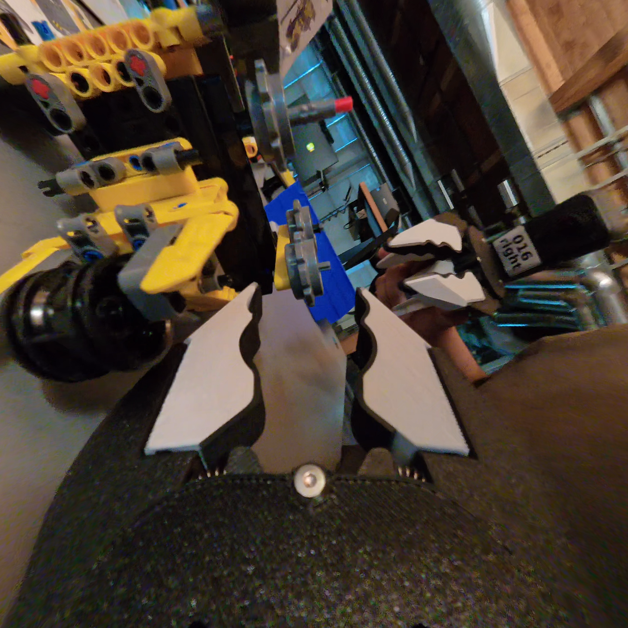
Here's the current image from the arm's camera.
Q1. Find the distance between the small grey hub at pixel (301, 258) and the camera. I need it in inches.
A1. 4.8 in

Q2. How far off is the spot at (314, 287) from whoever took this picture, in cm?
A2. 13.0 cm

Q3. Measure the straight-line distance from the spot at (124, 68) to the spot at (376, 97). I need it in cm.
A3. 640.0 cm

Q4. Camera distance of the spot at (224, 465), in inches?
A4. 2.6 in

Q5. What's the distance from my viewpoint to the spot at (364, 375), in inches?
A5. 3.2 in

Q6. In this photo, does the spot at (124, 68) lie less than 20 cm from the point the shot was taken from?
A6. yes

